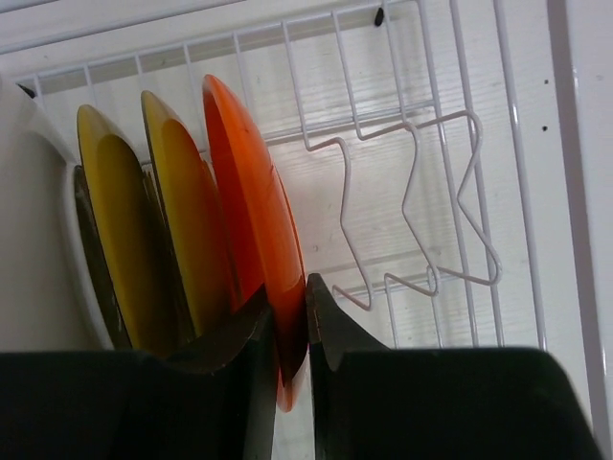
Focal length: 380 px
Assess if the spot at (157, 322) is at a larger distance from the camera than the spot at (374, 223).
no

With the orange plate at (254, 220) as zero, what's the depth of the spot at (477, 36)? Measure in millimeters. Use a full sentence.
Relative to the orange plate at (254, 220), the spot at (477, 36) is further back by 121 millimetres.

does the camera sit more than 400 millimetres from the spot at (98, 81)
no

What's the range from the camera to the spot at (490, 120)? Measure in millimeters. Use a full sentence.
The spot at (490, 120) has a depth from the camera of 249 millimetres.

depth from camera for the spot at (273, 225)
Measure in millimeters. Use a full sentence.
Measured from the camera, the spot at (273, 225) is 120 millimetres away.

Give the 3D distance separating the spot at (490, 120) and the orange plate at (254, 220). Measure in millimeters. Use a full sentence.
The straight-line distance between the spot at (490, 120) and the orange plate at (254, 220) is 201 millimetres.

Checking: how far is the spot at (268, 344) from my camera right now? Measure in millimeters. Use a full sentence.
The spot at (268, 344) has a depth from the camera of 103 millimetres.

